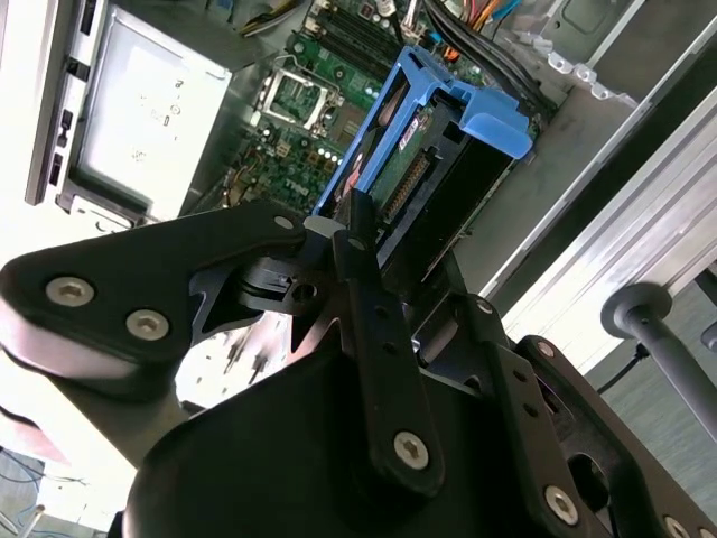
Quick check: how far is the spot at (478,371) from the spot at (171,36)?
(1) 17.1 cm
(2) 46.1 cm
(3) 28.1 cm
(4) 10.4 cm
(3) 28.1 cm
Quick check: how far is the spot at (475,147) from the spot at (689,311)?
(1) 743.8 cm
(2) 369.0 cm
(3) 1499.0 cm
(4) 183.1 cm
(4) 183.1 cm
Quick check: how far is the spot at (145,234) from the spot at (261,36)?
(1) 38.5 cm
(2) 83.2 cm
(1) 38.5 cm
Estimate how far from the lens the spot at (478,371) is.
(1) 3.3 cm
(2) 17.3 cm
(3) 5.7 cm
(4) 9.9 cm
(4) 9.9 cm
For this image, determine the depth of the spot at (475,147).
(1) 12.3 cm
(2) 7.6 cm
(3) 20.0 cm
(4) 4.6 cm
(1) 12.3 cm
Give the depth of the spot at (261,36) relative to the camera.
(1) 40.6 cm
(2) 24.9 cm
(1) 40.6 cm
